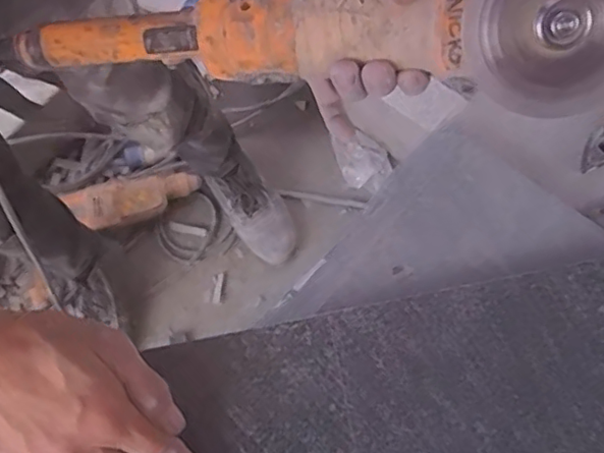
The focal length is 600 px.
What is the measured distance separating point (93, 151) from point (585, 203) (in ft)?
3.650

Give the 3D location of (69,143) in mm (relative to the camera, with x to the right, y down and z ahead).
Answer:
(-519, -187, 1330)

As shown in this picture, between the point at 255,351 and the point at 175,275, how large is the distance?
89.0 centimetres

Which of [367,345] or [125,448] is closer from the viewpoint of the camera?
[125,448]

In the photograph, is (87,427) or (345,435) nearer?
(87,427)

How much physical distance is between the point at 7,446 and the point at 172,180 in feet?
3.235

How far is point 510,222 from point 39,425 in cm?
35.1

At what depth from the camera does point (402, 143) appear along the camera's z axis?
1.255 metres

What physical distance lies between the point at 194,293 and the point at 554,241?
929 mm

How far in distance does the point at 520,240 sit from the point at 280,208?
32.82 inches

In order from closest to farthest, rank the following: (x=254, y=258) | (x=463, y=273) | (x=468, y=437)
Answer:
1. (x=468, y=437)
2. (x=463, y=273)
3. (x=254, y=258)

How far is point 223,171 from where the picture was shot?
1141 mm

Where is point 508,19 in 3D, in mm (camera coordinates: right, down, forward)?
(118, -119, 336)

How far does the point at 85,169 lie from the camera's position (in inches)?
52.39

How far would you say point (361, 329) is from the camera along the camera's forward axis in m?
0.420

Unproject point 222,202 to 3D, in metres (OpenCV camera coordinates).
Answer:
(-0.165, -0.051, 1.235)

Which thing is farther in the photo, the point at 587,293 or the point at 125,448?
the point at 587,293

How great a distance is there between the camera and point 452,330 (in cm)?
41.9

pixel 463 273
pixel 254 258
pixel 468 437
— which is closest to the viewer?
pixel 468 437

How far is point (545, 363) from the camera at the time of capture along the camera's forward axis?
0.412m

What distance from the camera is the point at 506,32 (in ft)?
1.110

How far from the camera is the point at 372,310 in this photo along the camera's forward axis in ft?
1.393

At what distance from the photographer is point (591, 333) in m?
0.416
